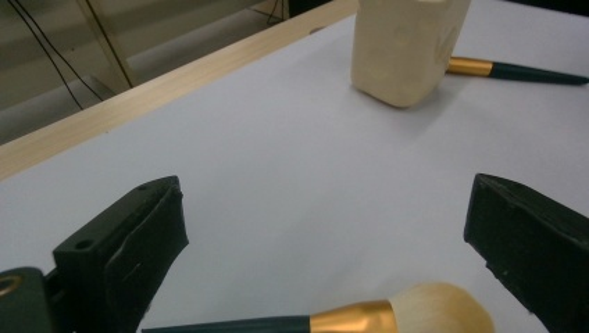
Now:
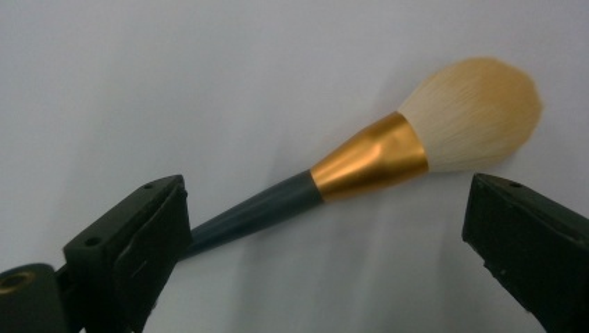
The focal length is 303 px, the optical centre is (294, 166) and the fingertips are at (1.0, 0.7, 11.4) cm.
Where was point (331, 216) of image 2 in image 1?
out of view
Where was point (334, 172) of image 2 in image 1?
[326, 325]
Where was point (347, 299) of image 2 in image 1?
out of view
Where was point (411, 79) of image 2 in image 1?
[407, 283]
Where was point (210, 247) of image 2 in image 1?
out of view
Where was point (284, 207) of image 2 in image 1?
out of view
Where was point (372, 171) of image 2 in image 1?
out of view
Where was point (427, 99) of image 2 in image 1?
[409, 298]
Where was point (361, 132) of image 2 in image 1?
[357, 304]
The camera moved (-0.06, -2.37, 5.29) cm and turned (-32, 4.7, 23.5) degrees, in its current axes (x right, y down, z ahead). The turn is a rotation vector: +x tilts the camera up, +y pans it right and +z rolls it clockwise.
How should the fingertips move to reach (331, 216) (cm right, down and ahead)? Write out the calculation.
In image 1: out of view, so can't triangulate
Estimated depth ~ 14.4 cm
Right of the camera = (x - centre x) * depth / focal length = (331 - 294) * 14.4 / 303 = 1.8 cm
Down from the camera = (y - centre y) * depth / focal length = (216 - 166) * 14.4 / 303 = 2.4 cm
From the fingertips = (right, down, depth) - fingertips = (1.8, 2.4, 14.4) - (1.0, 0.7, 11.4) = (0.8, 1.7, 3.0) cm
Between the fingers? no
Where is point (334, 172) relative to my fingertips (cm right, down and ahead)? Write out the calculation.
In image 1: (326, 325)
Lens distortion: small
Without the rotation = (326, 325) rotated by (32, -4.7, -23.5) degrees = (320, 129)
Parallax in y = 129 - 172 = -43 px
Pixels from centre = 129 - 166 = -37 px
Depth = (focal length * move down - pixels from centre * move ahead) / parallax = (303 * (-2.37) - (-37) * 5.29) / (-43) = (-718.11 - (-195.73)) / (-43) = -522.38 / (-43) = 12.1 cm
Right of the camera = (x - centre x) * depth / focal length = (334 - 294) * 12.1 / 303 = 1.6 cm
Down from the camera = (y - centre y) * depth / focal length = (172 - 166) * 12.1 / 303 = 0.2 cm
From the fingertips = (right, down, depth) - fingertips = (1.6, 0.2, 12.1) - (1.0, 0.7, 11.4) = (0.6, -0.5, 0.7) cm
Between the fingers? maybe
